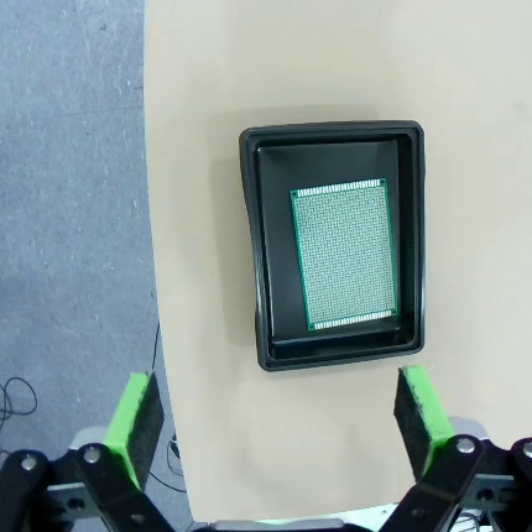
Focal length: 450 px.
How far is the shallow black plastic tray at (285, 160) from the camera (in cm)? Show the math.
Real size: about 18.8 cm
Opposite edges: (329, 123), (348, 361)
Size in the image = sqrt((348 - 329)^2 + (361 - 123)^2) = 239 px
Depth = focal length * real size / size in the image = 450 * 18.8 / 239 = 35.4 cm
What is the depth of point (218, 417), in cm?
38.0
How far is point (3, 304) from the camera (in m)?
1.20
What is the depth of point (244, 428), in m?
0.38
